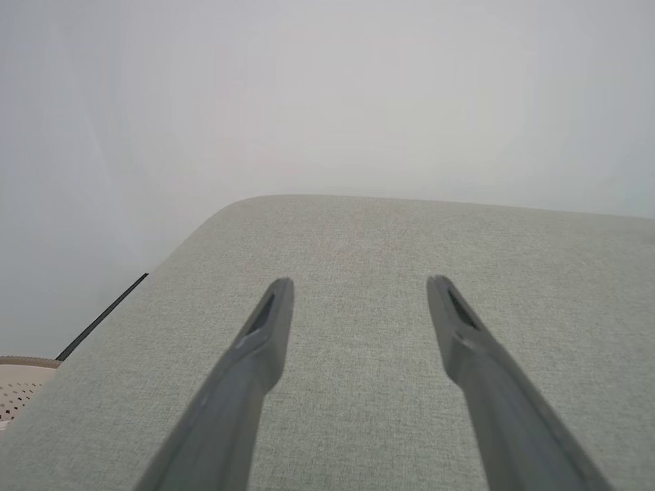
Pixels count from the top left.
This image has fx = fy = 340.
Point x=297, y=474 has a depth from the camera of 19 centimeters.
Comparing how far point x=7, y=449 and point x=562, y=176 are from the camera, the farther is point x=562, y=176.
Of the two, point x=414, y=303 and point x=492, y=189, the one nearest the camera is point x=414, y=303.
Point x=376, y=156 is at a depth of 62 centimeters.
